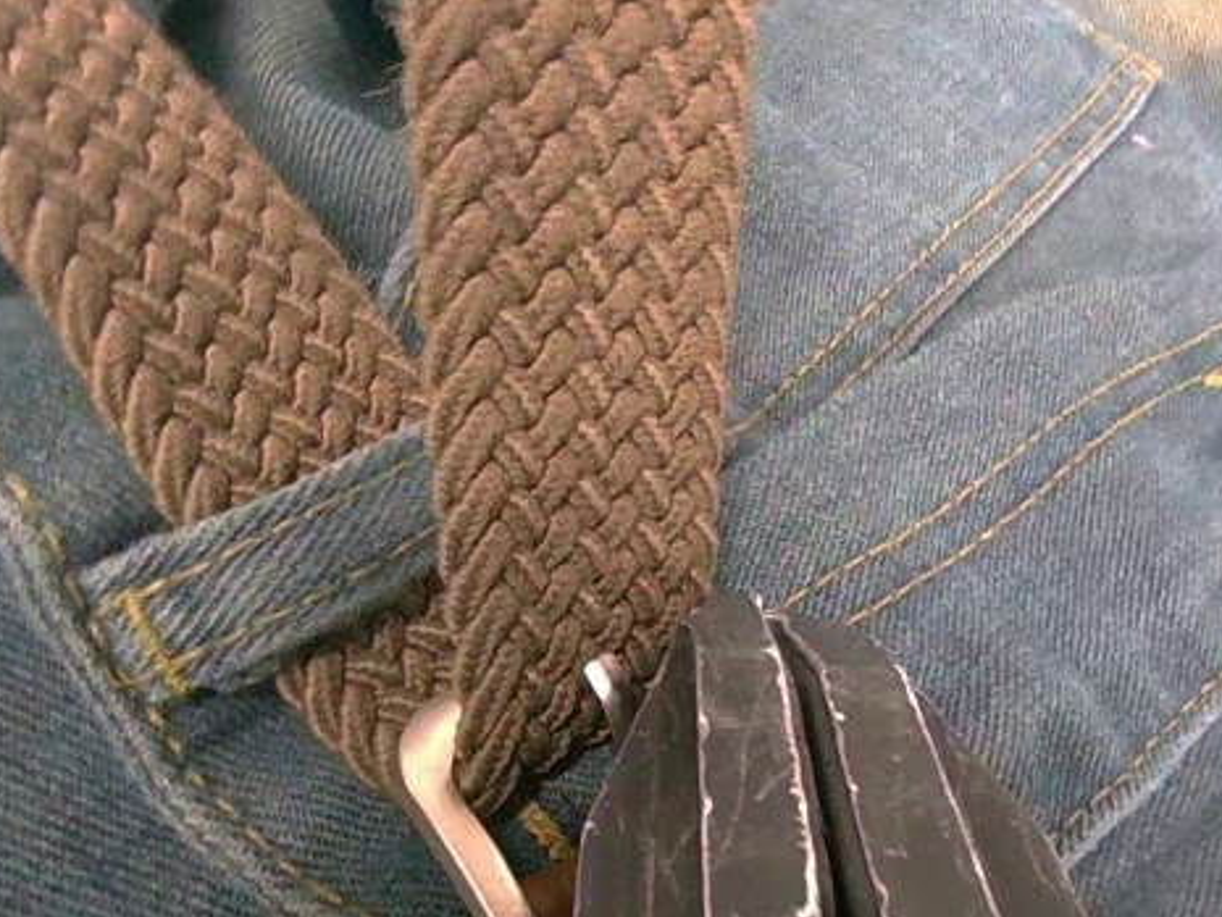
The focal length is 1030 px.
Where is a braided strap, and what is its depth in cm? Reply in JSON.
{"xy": [576, 22], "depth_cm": 8.0}
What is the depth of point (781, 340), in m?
0.147
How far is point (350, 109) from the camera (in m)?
0.130
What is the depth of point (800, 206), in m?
0.161
